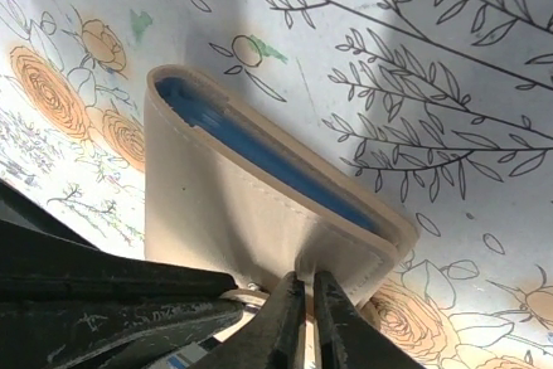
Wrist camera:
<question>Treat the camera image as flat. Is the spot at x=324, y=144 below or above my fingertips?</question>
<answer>above</answer>
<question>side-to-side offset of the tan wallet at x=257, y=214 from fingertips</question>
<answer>left by 13 millimetres</answer>
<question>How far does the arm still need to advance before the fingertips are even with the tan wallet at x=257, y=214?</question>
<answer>about 9 millimetres</answer>
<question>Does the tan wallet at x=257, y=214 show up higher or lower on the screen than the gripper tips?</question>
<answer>higher</answer>
